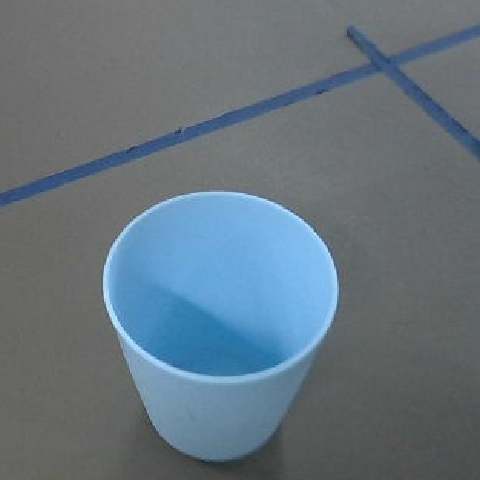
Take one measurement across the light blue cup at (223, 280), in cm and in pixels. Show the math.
True size ≈ 9.6 cm
Endpoints: (153, 422), (264, 199)
Apparent size = √((264 - 153)² + (422 - 199)²) = 249 px
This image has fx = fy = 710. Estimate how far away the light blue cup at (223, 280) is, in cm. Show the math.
Depth = focal length × true size / apparent size = 710 × 9.6 / 249 = 27.4 cm
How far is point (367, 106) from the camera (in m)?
0.42
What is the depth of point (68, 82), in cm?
43.9
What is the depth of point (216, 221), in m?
0.27
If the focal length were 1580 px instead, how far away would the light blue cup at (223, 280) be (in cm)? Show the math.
Depth = focal length × true size / apparent size = 1580 × 9.6 / 249 = 60.9 cm
